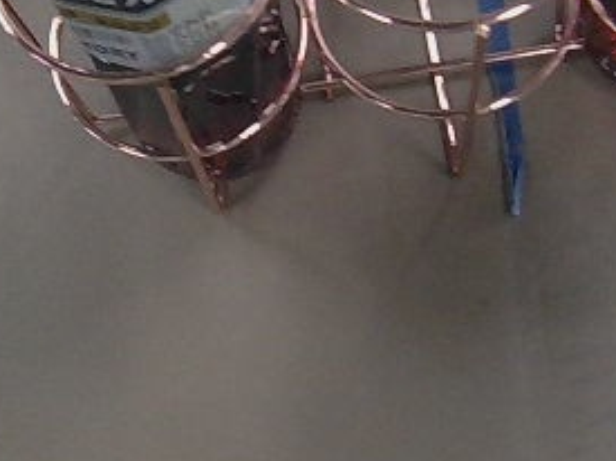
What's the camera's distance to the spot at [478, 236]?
373 mm

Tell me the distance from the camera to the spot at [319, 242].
378 mm

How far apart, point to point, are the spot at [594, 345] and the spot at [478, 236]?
54 mm

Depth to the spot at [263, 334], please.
370 mm

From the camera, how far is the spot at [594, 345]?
358 mm

